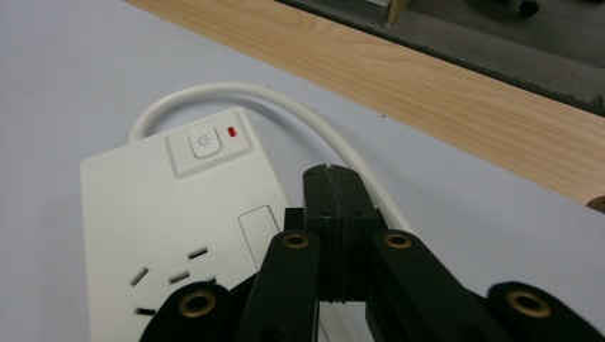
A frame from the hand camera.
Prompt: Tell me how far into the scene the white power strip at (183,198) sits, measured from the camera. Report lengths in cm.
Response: 14 cm

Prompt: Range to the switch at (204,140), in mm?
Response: 149 mm

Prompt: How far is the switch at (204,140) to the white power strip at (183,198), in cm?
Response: 3 cm

